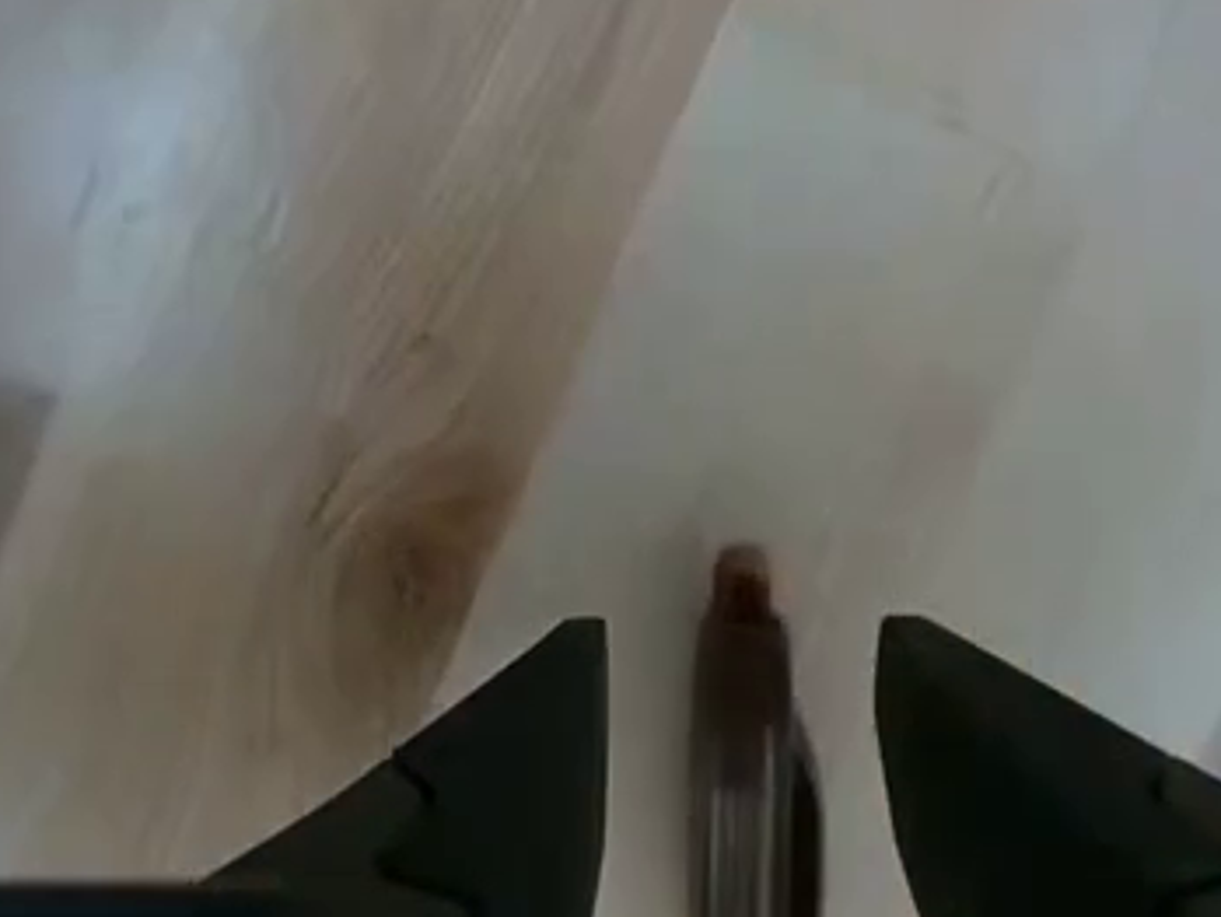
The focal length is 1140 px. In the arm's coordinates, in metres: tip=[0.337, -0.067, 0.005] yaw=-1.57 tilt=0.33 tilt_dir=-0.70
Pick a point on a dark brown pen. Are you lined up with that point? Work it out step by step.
Dark brown pen: at (753, 834)
Going straight down, the gripper lands at: (728, 651)
Offset right in the image ≈ 0.002 m
Offset up in the image ≈ -0.020 m
Image right, in the arm's axes = (cos(yaw), sin(yaw)) = (cos(-1.57), sin(-1.57)) = (0.001, -1.000)
Image up, in the arm's axes = (-sin(yaw), cos(yaw)) = (1.000, 0.001)
Move = offset right × image right + offset up × image up = 0.002 × (0.001, -1.000) + (-0.020) × (1.000, 0.001) = (-0.020, -0.002) m
New position = tip + move = (0.337, -0.067) + (-0.020, -0.002) = (0.317, -0.069) m
Distance to move = √((-0.020)² + (-0.002)²) = 0.02010 m
Lined up (within 0.02 m)? 0.02010 ≥ 0.02, so no
